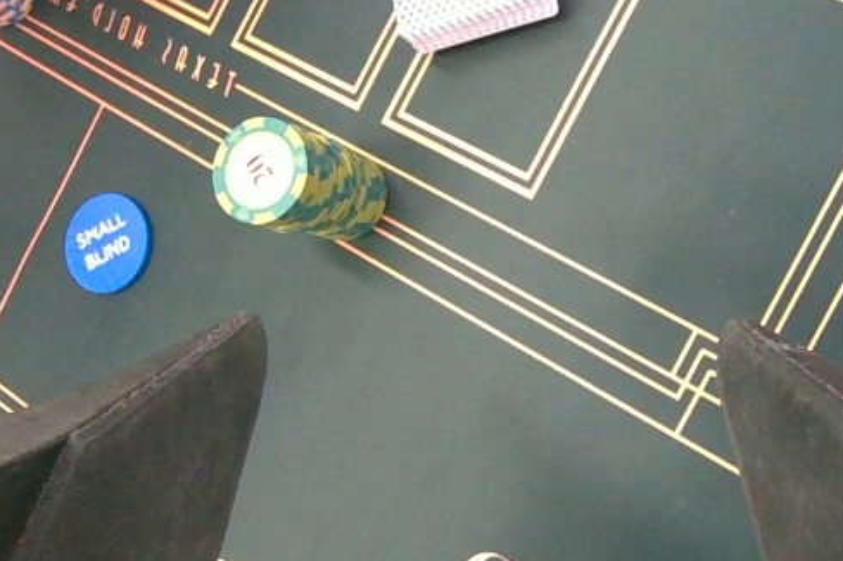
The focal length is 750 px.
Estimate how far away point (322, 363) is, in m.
0.33
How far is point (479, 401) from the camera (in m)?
0.31
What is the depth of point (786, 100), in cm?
28.9
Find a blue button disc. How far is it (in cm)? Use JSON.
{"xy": [109, 233], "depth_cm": 36.3}
